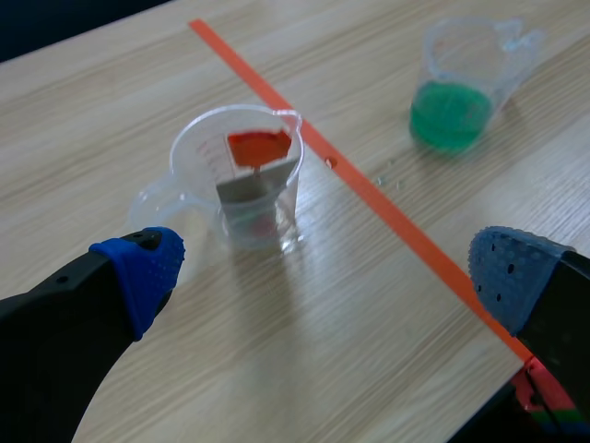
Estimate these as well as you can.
The longest measurement of the measuring cup at (477, 59) is around 11.5 cm.
Along the camera's viewing axis, the measuring cup at (477, 59) is 33.8 cm out.
To fit around the measuring cup at (477, 59), the fingers should spread 8.0 cm.
